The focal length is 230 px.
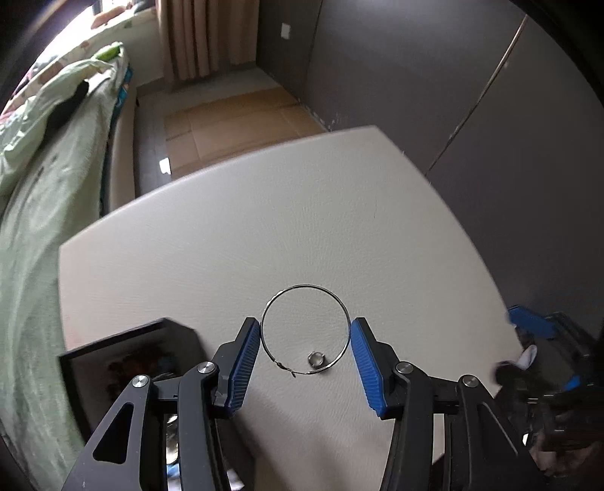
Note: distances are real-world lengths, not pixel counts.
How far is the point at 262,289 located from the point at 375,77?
764 mm

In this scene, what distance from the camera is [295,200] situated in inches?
8.26

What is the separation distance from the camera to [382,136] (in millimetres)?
266

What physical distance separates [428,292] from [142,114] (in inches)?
58.83

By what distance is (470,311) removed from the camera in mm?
188

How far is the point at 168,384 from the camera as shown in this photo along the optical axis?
65 mm

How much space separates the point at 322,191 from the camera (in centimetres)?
21.8

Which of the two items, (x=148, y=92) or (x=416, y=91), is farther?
(x=148, y=92)

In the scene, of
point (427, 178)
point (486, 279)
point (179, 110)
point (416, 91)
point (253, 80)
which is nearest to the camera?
point (486, 279)

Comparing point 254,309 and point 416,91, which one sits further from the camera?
point 416,91

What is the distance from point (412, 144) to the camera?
1.895 feet

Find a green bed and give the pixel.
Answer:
(34, 196)

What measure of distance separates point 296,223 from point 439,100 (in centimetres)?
56.8

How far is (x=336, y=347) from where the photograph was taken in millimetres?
167

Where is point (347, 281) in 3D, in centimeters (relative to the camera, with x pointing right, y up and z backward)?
(3.5, -1.5, -18.8)

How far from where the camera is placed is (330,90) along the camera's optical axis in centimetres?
75.5

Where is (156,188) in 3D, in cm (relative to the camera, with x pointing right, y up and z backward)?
(-54.6, 27.5, -70.7)

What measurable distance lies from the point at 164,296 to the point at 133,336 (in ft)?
0.203
